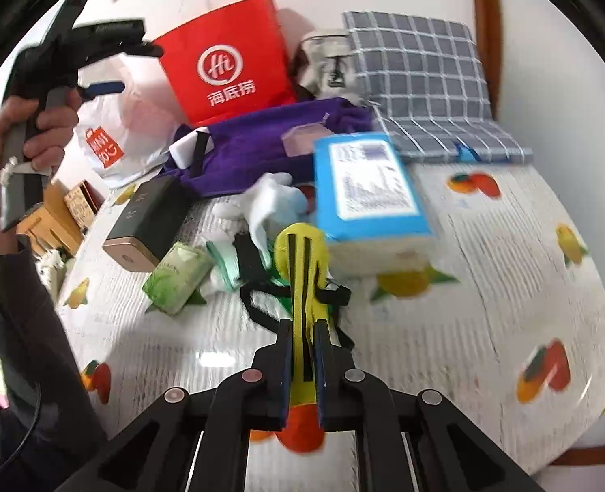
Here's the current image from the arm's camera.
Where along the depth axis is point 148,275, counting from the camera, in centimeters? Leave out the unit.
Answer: 28.3
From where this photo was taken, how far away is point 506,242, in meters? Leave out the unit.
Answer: 0.206
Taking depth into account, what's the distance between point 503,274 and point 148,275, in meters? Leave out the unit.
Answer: 0.413
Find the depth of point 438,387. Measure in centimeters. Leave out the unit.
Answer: 14.7
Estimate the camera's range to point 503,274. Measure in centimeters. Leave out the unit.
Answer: 18.7
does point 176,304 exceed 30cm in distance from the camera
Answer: Nope
